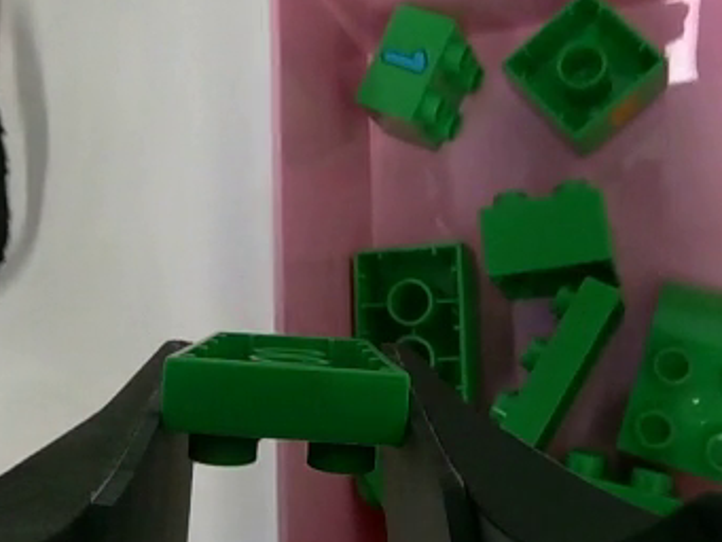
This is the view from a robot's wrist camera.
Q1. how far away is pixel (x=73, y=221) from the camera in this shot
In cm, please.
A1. 30.9

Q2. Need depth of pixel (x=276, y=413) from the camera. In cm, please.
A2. 10.6

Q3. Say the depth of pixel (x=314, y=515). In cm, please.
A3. 20.1

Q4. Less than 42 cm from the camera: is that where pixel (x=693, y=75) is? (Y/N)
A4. Y

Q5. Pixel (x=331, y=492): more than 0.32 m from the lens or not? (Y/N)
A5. N

